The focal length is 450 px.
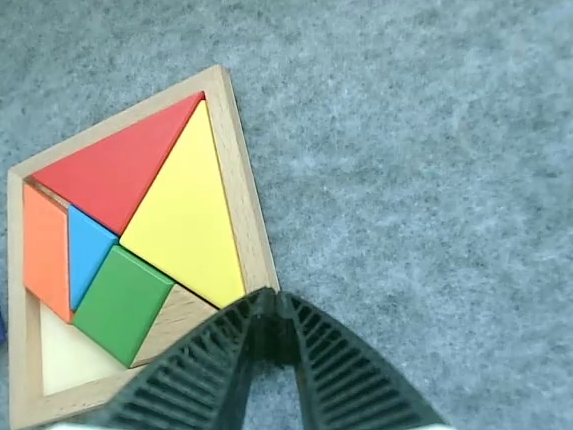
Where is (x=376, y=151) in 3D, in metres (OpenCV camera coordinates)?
(0.032, -0.023, 0.161)

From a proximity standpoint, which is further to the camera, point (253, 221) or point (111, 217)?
point (111, 217)

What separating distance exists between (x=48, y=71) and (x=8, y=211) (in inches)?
3.17

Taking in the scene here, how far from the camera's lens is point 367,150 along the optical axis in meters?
0.163

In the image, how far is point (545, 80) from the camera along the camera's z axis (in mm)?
146

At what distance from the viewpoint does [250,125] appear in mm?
185

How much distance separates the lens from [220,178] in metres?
0.172

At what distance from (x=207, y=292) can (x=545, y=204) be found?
114 millimetres

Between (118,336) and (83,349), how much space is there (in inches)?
1.00

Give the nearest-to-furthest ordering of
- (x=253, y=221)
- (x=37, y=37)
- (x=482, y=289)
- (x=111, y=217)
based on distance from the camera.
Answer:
1. (x=482, y=289)
2. (x=253, y=221)
3. (x=111, y=217)
4. (x=37, y=37)

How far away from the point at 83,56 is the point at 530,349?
23.9cm

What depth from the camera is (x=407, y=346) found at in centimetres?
13.9

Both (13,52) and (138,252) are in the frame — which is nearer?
(138,252)

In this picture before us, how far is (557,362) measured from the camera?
12.3 cm

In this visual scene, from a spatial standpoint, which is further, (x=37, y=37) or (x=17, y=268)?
(x=37, y=37)

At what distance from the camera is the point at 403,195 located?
153mm

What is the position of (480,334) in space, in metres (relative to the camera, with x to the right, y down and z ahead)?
(0.058, 0.036, 0.132)

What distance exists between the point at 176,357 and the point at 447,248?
8.9 centimetres

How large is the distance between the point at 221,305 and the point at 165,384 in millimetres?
65

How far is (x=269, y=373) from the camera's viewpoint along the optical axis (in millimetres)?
153

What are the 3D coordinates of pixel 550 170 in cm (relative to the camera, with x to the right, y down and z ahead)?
(8.2, -1.4, 13.7)

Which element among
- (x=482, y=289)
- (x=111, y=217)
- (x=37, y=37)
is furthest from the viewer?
(x=37, y=37)

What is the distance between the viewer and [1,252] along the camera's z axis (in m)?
0.220
